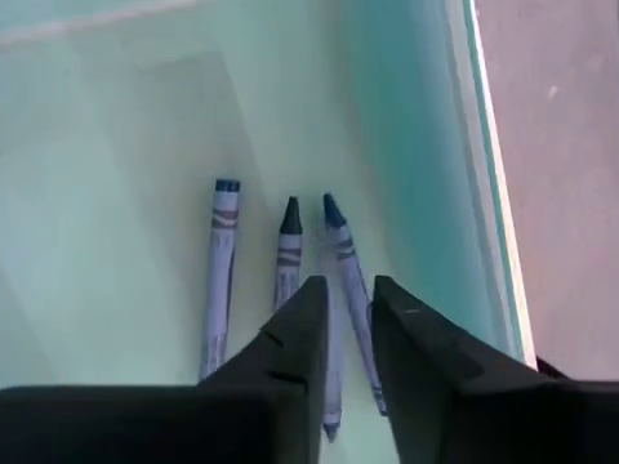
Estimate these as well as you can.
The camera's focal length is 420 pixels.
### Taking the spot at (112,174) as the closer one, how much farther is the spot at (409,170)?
Looks like 0.021 meters.

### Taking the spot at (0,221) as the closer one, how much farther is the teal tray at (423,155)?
Looks like 0.026 meters.

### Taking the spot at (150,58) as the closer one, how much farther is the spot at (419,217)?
Looks like 0.030 meters.

